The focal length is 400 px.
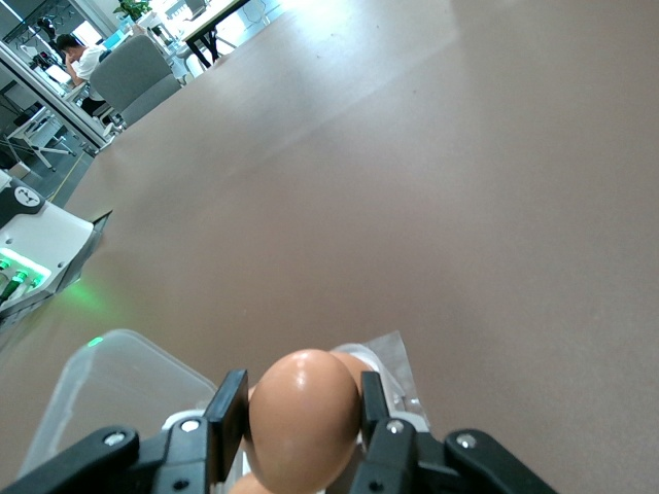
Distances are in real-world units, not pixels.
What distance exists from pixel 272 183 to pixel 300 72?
312 mm

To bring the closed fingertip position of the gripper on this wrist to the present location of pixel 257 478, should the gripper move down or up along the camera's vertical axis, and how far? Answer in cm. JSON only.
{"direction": "down", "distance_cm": 2.0}

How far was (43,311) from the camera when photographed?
24.64 inches

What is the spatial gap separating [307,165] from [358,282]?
0.692ft

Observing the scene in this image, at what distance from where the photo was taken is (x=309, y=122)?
54.7 cm

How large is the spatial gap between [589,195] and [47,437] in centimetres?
31.5

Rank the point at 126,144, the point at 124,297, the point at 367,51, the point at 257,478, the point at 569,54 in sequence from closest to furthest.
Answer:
the point at 257,478 < the point at 569,54 < the point at 124,297 < the point at 367,51 < the point at 126,144

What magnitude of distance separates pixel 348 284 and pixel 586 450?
0.183 meters

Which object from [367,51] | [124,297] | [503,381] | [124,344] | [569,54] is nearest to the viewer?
[124,344]

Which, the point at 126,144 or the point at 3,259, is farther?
the point at 126,144

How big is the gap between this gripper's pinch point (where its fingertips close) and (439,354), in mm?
106

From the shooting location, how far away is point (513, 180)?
0.293 metres

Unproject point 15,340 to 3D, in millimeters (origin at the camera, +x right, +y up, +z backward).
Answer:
(-489, -142, -611)

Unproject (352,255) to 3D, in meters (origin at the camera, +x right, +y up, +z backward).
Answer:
(0.017, -0.006, -0.333)

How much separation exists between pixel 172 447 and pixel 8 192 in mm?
695

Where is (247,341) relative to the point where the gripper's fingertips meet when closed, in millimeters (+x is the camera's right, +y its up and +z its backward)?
(-60, -18, -170)

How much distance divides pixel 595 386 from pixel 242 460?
0.185 m

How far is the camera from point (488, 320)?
0.772 ft

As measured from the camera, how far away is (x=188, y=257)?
482mm

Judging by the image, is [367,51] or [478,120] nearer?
[478,120]

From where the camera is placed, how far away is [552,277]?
231 mm

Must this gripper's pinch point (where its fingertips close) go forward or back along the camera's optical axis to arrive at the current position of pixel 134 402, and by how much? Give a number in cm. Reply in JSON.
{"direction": "forward", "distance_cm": 3.7}

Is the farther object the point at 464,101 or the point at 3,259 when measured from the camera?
the point at 3,259

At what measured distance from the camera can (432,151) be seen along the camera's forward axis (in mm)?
365

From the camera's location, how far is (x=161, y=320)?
1.399ft

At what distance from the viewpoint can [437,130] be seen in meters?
0.383

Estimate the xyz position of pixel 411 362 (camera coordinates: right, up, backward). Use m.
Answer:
(0.049, -0.070, -0.244)
